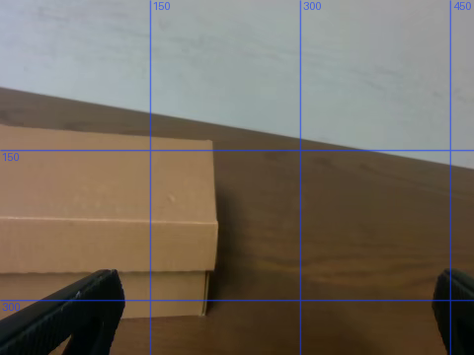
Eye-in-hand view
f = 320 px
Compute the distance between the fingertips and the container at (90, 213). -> roughly 6.2 inches
